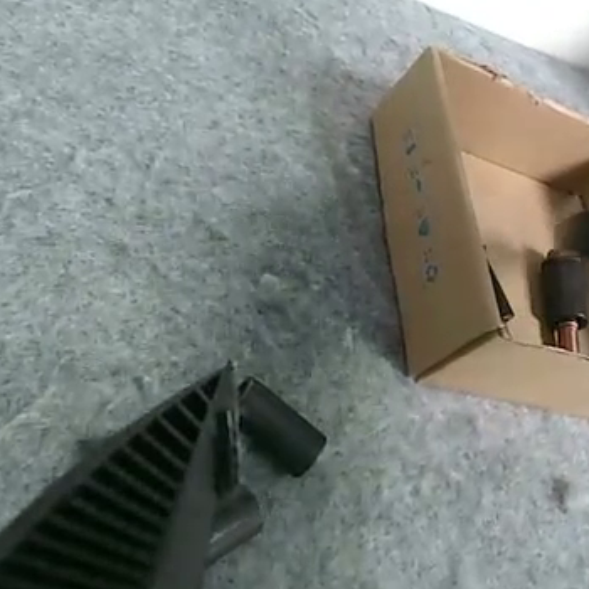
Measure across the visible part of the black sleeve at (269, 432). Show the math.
Real span ≈ 1.8 cm
Edge pixels: (256, 448), (291, 407)
Apparent span = sqrt((291 - 256)^2 + (448 - 407)^2) = 54 px
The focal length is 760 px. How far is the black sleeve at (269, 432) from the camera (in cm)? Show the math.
Depth = focal length * real span / apparent span = 760 * 1.8 / 54 = 25.3 cm
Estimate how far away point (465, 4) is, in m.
0.499
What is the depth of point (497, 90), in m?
0.382
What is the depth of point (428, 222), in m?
0.326
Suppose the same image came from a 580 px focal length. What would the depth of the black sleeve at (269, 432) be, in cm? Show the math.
Depth = focal length * real span / apparent span = 580 * 1.8 / 54 = 19.3 cm
